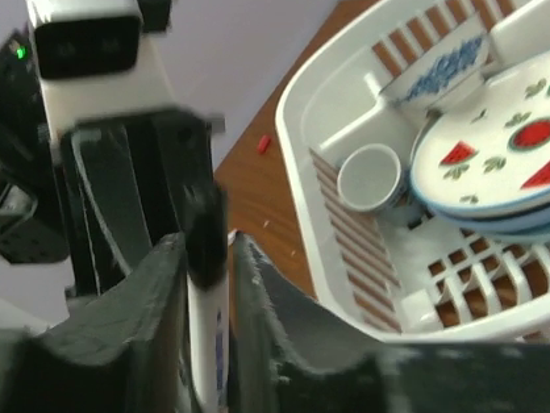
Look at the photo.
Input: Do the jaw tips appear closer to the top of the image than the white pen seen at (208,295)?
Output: Yes.
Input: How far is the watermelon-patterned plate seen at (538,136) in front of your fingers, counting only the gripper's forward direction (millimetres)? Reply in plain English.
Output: In the gripper's forward direction, the gap from the tips to the watermelon-patterned plate seen at (538,136) measures 211 millimetres.
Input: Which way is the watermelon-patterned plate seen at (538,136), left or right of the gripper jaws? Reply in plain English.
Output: Relative to the gripper, the watermelon-patterned plate seen at (538,136) is on the right.
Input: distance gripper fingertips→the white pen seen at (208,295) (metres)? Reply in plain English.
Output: Straight-line range from the fingertips to the white pen seen at (208,295): 0.016 metres.
